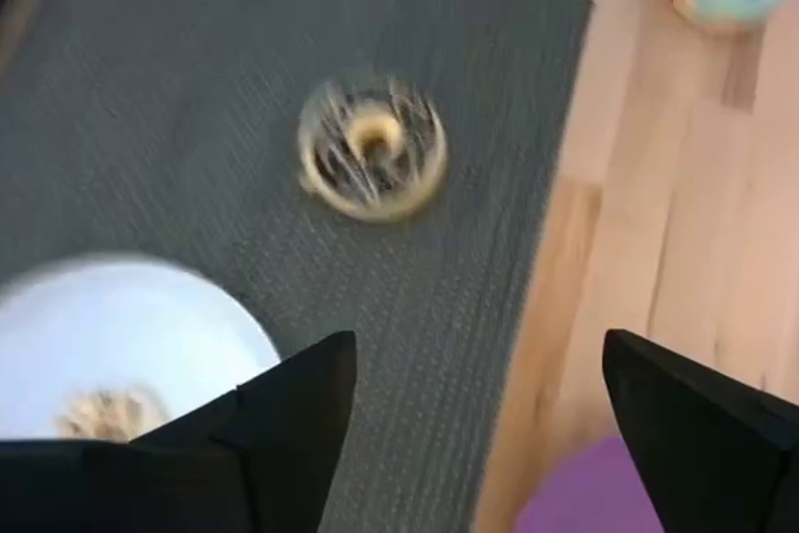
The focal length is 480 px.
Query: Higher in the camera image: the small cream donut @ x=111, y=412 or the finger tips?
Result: In the camera image, the finger tips appear higher than the small cream donut @ x=111, y=412.
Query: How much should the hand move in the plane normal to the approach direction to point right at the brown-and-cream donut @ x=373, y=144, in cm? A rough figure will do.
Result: You'd move 5 cm left and 3 cm up.
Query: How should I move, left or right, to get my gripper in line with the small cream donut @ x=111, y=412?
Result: For the small cream donut @ x=111, y=412, it's left.
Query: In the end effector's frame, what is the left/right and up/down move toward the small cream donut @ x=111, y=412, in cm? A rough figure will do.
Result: Move the gripper 17 cm left and 9 cm down.
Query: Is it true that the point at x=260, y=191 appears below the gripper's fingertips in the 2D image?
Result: No.
